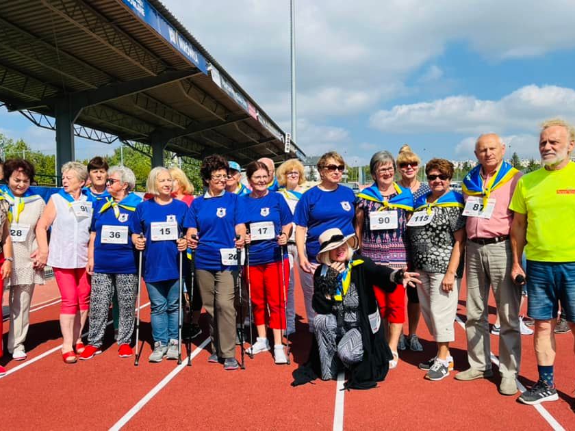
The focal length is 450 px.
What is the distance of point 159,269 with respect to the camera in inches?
180

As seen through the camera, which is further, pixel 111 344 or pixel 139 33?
pixel 139 33

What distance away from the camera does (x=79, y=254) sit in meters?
4.64

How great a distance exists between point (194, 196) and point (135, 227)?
167cm

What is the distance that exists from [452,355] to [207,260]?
2.67 m

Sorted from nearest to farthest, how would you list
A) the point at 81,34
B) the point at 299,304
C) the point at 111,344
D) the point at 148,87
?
the point at 111,344, the point at 299,304, the point at 81,34, the point at 148,87

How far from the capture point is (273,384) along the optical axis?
396cm

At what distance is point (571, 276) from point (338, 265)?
172cm

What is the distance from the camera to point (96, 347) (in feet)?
15.8

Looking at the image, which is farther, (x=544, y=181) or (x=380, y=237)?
(x=380, y=237)

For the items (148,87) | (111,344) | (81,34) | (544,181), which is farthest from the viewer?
(148,87)

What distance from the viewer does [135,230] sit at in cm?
463

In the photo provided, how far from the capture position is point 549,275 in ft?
11.0

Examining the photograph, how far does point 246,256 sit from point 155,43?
10.7 metres

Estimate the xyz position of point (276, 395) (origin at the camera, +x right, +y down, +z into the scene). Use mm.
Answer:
(-88, 1483, 3739)

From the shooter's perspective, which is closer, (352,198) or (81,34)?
(352,198)

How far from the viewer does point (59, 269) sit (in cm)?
462

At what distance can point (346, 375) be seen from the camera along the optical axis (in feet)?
13.7

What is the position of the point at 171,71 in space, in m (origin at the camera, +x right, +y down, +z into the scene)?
(-3.94, -4.89, 15.34)

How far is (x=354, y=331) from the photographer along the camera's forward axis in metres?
3.98

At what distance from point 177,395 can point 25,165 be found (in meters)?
2.92

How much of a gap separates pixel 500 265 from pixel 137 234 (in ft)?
11.1

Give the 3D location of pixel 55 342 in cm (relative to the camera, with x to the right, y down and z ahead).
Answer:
(-274, 150, 533)
